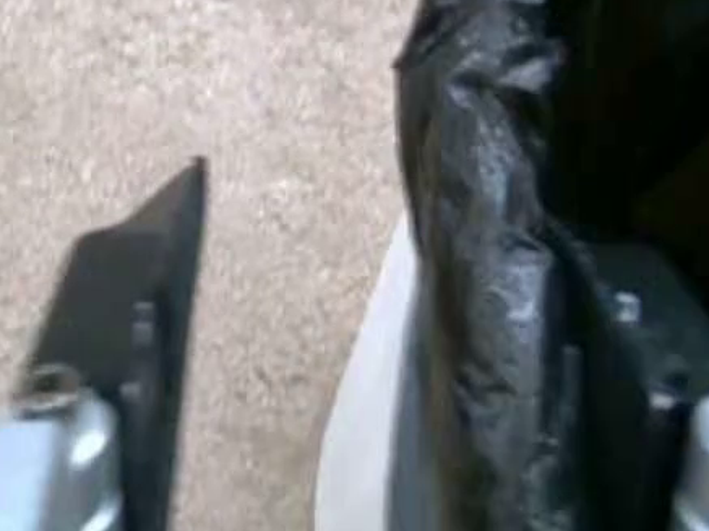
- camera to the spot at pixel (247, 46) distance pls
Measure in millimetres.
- Roughly 406 mm.
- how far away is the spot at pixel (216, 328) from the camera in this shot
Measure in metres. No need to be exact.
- That's 0.36 m.
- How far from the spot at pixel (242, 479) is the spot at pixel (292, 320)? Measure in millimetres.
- It comes to 60 mm.
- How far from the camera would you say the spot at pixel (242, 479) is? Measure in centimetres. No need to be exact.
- The depth is 35 cm.
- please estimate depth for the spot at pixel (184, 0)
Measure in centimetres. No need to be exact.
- It's 41 cm away.
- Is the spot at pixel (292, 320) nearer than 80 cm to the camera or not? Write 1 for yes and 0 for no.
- 1
